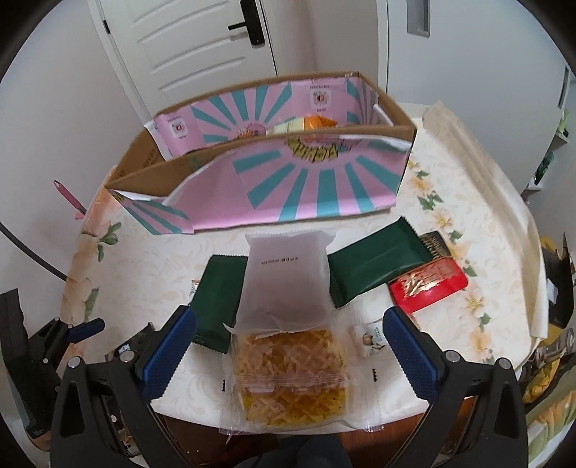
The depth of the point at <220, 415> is 5.6 inches.
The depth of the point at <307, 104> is 10.4 inches.
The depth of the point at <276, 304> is 5.9 inches.
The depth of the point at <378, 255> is 7.1 inches.
